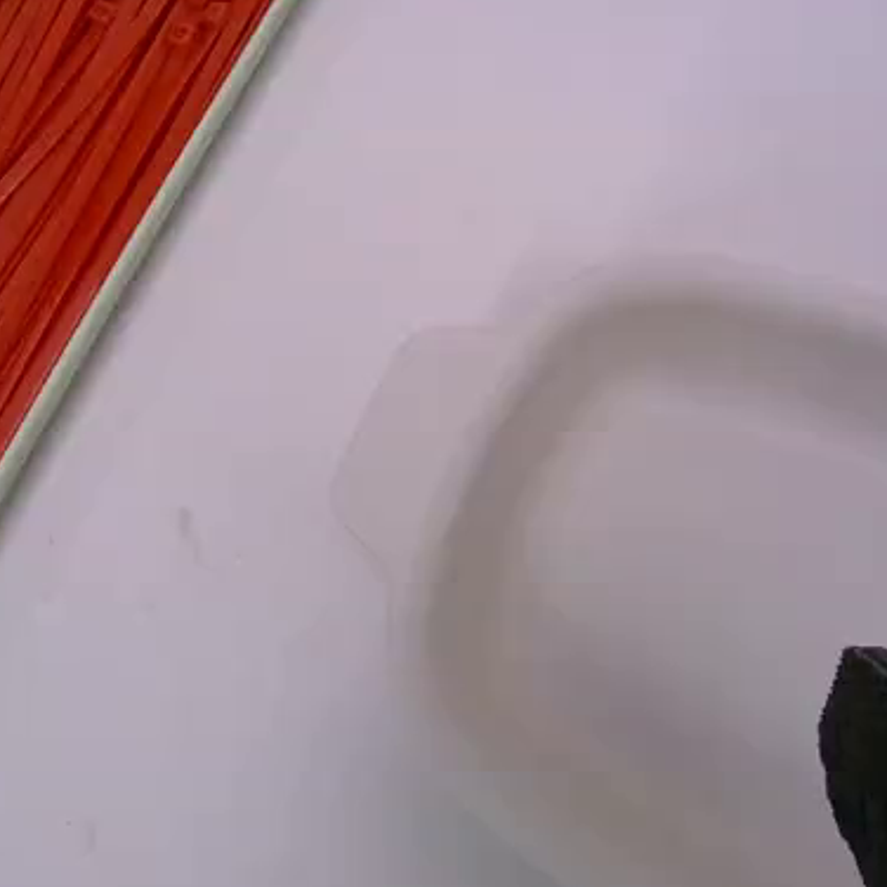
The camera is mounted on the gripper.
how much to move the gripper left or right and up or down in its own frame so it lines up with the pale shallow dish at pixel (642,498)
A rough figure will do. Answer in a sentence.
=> Move 68 millimeters to the right and 67 millimeters down.
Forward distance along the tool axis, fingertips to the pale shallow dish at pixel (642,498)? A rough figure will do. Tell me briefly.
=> Approx. 138 millimeters.
